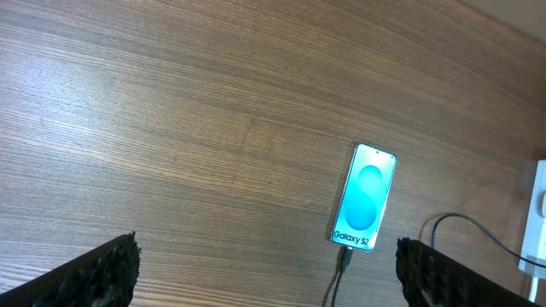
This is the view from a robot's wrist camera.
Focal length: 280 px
what is distance of the spot at pixel [448, 108] to the camera
(Unit: cm)

The depth is 44.8 cm.

At what distance from the camera does the spot at pixel [81, 36] appear? (Unit: cm)

Depth: 31.0 cm.

Is it the case that the spot at pixel [428, 278] lies farther from the camera than the spot at pixel [343, 232]? (yes/no)

No

